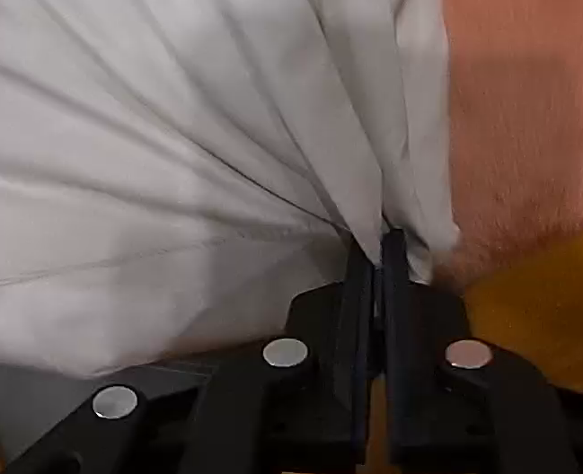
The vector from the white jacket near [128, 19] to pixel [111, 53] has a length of 10 mm.
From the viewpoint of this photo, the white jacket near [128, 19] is 127 mm away.
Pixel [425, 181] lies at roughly 117 mm from the camera.
